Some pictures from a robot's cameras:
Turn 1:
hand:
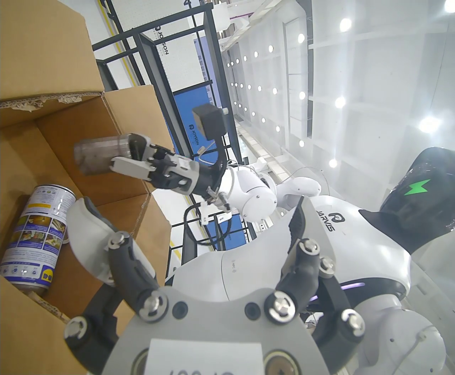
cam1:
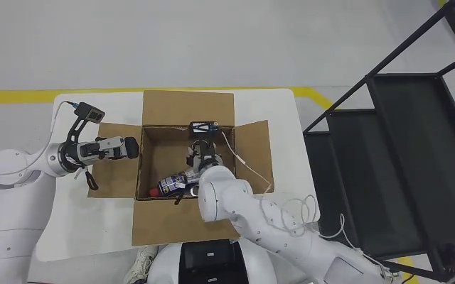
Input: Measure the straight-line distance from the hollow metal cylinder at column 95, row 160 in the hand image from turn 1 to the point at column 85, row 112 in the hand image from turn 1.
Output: 16 cm
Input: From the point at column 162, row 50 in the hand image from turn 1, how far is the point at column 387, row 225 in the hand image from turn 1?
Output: 316 cm
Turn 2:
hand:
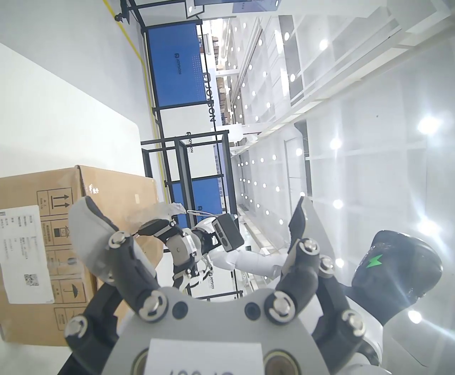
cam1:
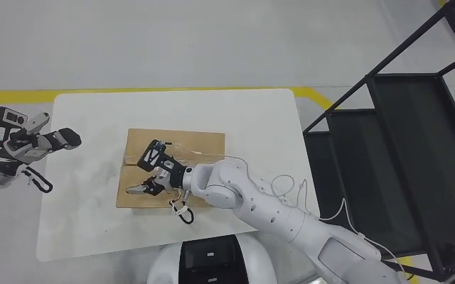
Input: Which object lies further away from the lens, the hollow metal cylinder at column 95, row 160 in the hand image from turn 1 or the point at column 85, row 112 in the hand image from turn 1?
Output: the point at column 85, row 112 in the hand image from turn 1
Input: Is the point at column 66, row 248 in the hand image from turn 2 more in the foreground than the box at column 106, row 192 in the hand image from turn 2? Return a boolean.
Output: true
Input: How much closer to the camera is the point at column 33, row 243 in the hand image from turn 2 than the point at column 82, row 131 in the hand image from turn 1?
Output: 13 cm
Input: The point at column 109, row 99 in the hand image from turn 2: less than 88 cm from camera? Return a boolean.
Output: false
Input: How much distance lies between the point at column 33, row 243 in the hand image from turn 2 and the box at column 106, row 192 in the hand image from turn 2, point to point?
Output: 11 cm
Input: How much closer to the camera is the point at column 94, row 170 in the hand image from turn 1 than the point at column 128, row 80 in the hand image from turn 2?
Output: 201 cm
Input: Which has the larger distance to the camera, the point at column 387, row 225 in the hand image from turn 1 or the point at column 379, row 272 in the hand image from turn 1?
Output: the point at column 387, row 225 in the hand image from turn 1
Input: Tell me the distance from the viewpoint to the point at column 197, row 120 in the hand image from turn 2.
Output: 326 cm
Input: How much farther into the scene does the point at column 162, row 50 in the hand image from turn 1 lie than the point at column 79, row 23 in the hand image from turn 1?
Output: 216 cm
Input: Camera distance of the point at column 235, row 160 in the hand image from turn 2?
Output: 636 cm
